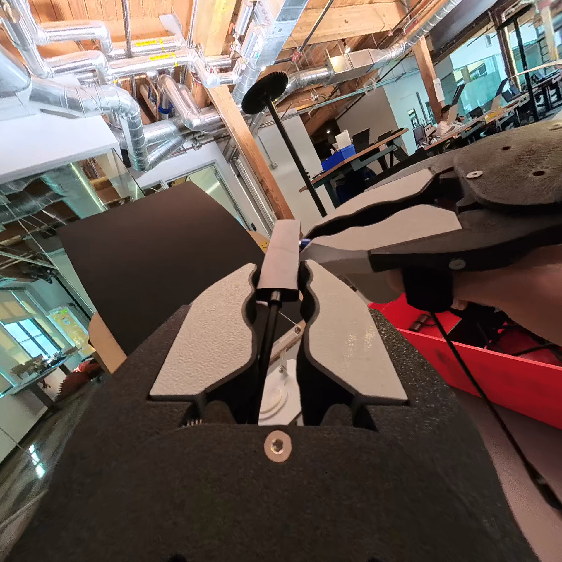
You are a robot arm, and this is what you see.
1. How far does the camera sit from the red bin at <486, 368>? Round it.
27 cm
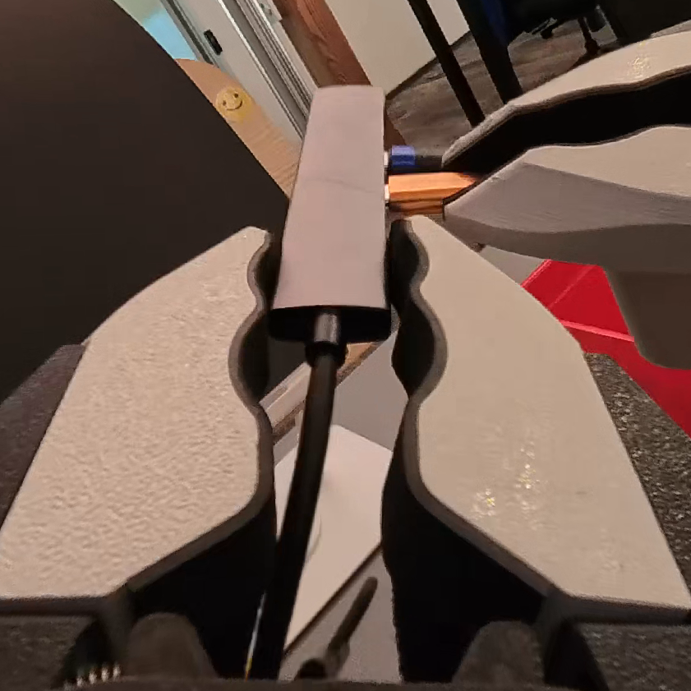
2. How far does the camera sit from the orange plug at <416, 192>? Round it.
14 cm
